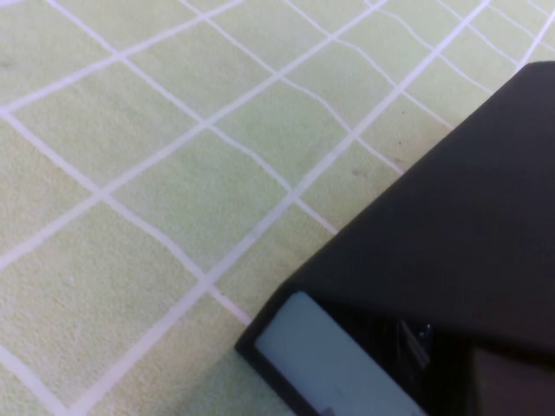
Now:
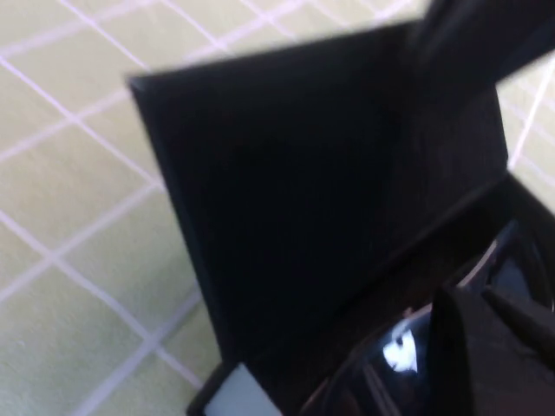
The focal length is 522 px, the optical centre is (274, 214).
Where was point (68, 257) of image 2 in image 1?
[118, 194]
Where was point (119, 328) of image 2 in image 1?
[172, 267]
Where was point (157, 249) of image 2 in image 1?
[209, 189]
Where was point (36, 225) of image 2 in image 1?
[84, 161]
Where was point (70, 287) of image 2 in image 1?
[121, 224]
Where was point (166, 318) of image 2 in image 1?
[221, 259]
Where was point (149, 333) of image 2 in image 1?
[204, 273]
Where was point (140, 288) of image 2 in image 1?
[192, 227]
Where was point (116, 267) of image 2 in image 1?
[168, 205]
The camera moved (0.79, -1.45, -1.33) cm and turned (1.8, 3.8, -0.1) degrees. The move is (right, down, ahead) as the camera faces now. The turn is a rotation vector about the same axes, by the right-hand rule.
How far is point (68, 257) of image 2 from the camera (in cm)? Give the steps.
Same point in image 1: (118, 194)
Lens distortion: small
Corrected for the turn = (118, 194) rotated by (-1.8, -3.8, 0.1) degrees = (80, 210)
Shift in y = 210 − 257 = -47 px
Pixels from centre = 210 − 214 = -4 px
Depth = (focal length × move down − pixels from centre × move ahead) / shift = (522 × (-1.45) − (-4) × (-1.33)) / (-47) = (-756.9 − 5.32) / (-47) = -762.22 / (-47) = 16.2 cm
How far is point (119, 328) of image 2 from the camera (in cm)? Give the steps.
Same point in image 1: (172, 267)
Lens distortion: small
Corrected for the turn = (172, 267) rotated by (-1.8, -3.8, 0.1) degrees = (135, 284)
Shift in y = 284 − 328 = -44 px
Pixels from centre = 284 − 214 = 70 px
Depth = (focal length × move down − pixels from centre × move ahead) / shift = (522 × (-1.45) − 70 × (-1.33)) / (-44) = (-756.9 − (-93.1)) / (-44) = -663.8 / (-44) = 15.1 cm
